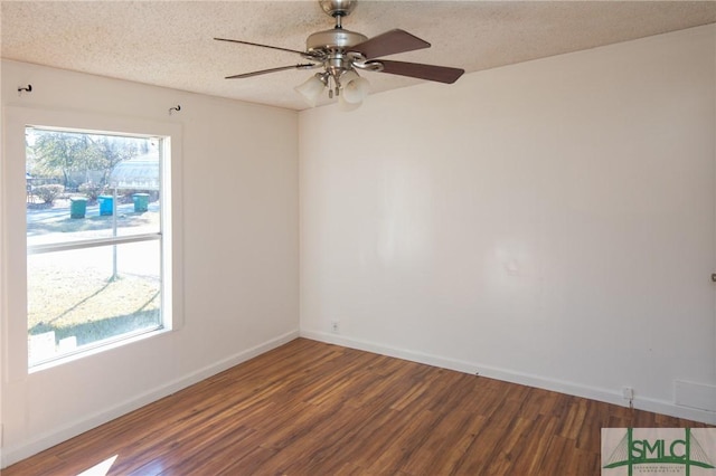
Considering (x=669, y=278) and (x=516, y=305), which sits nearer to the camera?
(x=669, y=278)

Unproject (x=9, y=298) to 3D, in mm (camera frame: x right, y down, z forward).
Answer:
(-2034, 356, 2734)

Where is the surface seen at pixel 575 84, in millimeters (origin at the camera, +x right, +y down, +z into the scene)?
(1539, -1088, 3312)

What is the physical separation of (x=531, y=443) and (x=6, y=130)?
11.8 feet

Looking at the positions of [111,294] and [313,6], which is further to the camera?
[111,294]

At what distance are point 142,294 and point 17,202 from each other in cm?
113

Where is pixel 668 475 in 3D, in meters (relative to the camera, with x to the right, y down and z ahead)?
(1.67, 1.28, 2.51)

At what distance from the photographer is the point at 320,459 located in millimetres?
2744

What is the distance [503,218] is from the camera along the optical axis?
3.70 metres

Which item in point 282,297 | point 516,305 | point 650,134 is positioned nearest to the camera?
point 650,134

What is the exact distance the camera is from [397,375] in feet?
12.9

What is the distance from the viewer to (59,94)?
2951mm

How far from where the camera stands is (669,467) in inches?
102

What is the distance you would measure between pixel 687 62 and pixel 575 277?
61.1 inches

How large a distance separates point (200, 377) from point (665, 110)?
396cm

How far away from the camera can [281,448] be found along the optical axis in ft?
9.41

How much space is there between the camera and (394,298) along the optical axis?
14.3 ft

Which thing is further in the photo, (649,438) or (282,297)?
(282,297)

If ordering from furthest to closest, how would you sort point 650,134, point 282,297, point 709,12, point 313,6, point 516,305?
point 282,297 > point 516,305 > point 650,134 > point 709,12 > point 313,6

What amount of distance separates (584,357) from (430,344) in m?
1.26

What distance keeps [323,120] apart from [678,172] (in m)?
3.02

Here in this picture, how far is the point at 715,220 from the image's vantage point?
2.92 meters

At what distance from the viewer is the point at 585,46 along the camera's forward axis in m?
3.12
